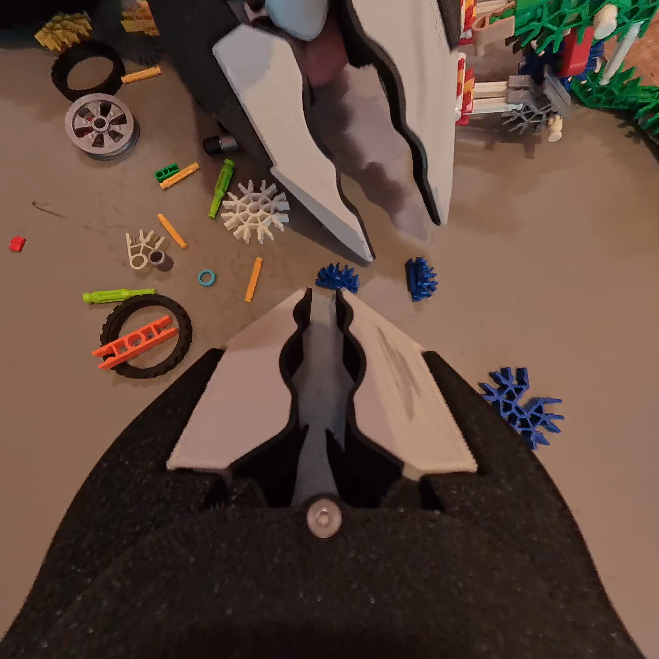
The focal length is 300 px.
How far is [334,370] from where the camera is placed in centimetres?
15.6

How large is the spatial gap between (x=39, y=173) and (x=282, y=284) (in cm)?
17.0

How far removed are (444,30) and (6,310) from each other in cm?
24.4

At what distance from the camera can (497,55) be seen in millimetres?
194

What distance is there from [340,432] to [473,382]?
7.1cm

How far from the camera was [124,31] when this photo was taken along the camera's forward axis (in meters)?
0.204

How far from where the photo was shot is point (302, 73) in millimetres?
107

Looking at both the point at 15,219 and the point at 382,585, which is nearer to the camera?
the point at 382,585

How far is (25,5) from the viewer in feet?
0.596

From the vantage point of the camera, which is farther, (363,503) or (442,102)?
(363,503)

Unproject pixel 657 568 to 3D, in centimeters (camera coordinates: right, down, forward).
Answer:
(14.1, 10.3, 13.5)

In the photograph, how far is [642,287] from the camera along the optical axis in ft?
0.527

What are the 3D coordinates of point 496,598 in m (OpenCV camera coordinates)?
(0.024, 0.038, 0.044)

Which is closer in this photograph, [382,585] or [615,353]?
[382,585]

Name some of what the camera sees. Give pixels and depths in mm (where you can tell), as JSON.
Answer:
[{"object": "teal ring", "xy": [206, 277]}, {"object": "white snowflake connector", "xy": [255, 211], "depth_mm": 177}, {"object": "orange connector", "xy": [135, 341], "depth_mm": 157}, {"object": "grey wheel hub", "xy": [101, 125], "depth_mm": 183}]

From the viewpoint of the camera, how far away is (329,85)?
19.3 centimetres

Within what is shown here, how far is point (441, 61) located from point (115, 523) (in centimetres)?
15.9

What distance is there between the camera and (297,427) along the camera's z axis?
7.5 centimetres
